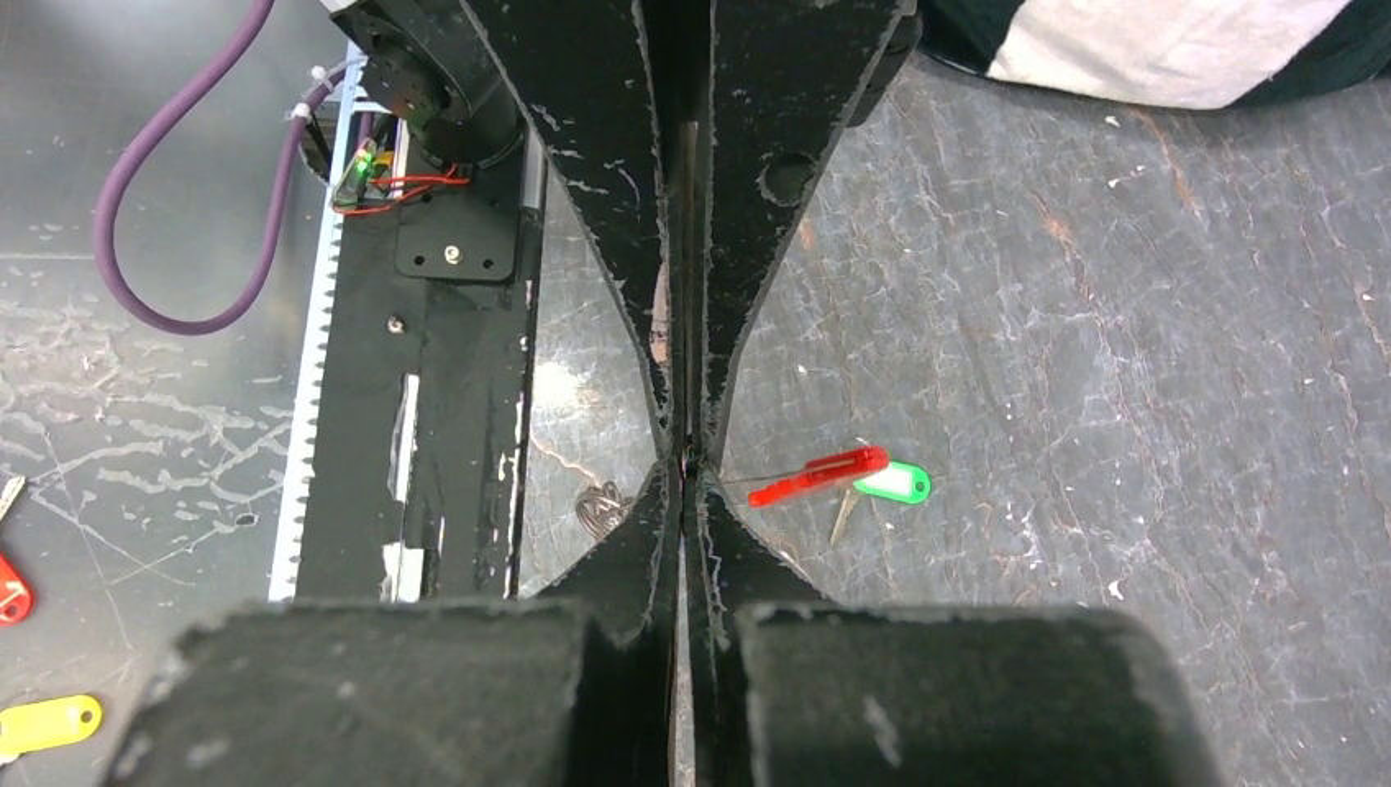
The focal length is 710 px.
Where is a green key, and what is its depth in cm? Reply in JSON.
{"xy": [901, 482], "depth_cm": 41.5}
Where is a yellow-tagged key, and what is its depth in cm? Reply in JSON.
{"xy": [54, 722], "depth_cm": 35.2}
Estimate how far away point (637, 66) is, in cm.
8.5
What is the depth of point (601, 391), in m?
0.417
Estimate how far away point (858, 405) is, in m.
0.428
